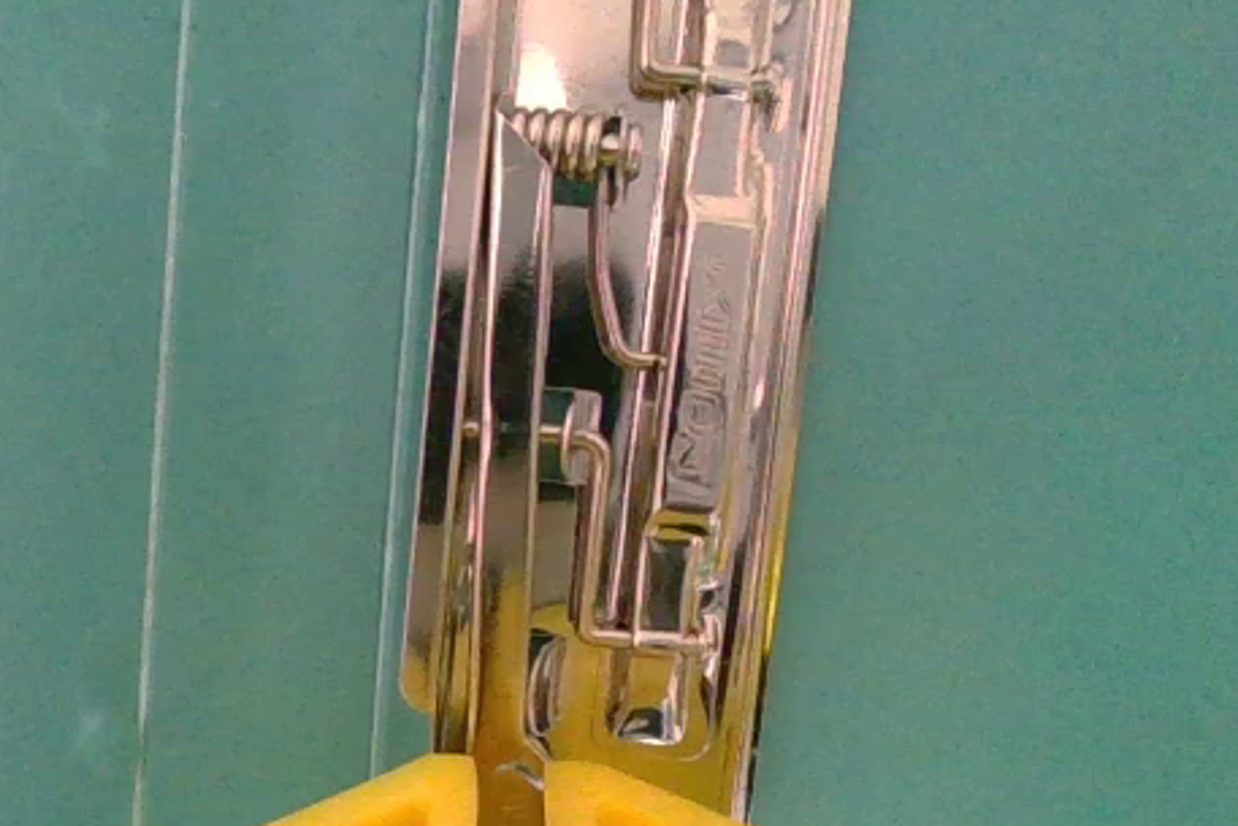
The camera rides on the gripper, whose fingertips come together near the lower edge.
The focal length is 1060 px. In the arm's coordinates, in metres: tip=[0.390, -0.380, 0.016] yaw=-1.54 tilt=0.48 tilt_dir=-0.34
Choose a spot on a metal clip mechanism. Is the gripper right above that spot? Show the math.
Metal clip mechanism: at (662, 361)
Where the gripper would land: (514, 808)
Gap right in the picture ≈ 0.011 m
Gap up in the picture ≈ 0.041 m
Picture right, in the arm's axes = (cos(yaw), sin(yaw)) = (cos(-1.54), sin(-1.54)) = (0.031, -1.000)
Picture up, in the arm's axes = (-sin(yaw), cos(yaw)) = (1.000, 0.031)
Move = gap right × picture right + gap up × picture up = 0.011 × (0.031, -1.000) + 0.041 × (1.000, 0.031) = (0.041, -0.010) m
Target = tip + move = (0.390, -0.380) + (0.041, -0.010) = (0.431, -0.390) m
Length of the move = √(0.041² + (-0.010)²) = 0.042 m
Lined up (within 0.02 m)? 0.042 ≥ 0.02, so no
